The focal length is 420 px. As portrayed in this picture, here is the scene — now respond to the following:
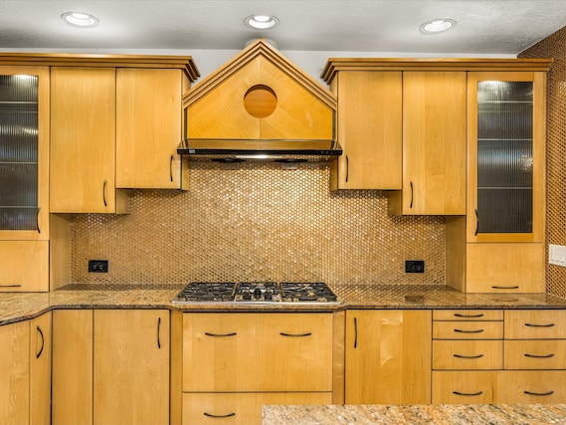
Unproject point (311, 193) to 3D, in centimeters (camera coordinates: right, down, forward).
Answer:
(21, -14, 307)

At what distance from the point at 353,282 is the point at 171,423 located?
151 cm

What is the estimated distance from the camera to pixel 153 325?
7.93ft

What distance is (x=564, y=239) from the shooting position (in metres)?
2.65

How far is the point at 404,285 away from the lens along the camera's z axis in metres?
3.08

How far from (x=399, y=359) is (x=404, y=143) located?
52.7 inches

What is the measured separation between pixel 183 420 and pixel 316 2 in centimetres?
247

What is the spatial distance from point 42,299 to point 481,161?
9.47 feet

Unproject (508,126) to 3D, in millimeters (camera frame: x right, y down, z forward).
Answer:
(1470, -557, 2797)

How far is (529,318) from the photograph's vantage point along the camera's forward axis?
2.48m

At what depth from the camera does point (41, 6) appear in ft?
7.75

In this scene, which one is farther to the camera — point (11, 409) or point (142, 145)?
point (142, 145)

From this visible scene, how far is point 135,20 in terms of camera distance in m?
2.57

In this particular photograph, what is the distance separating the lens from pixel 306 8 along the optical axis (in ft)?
8.02

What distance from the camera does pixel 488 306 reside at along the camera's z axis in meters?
2.47

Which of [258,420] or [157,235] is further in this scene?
[157,235]

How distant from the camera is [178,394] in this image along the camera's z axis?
2397 mm

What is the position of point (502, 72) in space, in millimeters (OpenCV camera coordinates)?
(1426, -911, 2786)

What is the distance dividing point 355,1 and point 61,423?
2910 mm

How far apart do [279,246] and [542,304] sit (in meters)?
1.67

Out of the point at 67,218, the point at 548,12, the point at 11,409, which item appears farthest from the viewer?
the point at 67,218

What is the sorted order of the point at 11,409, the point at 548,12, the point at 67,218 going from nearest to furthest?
the point at 11,409 → the point at 548,12 → the point at 67,218
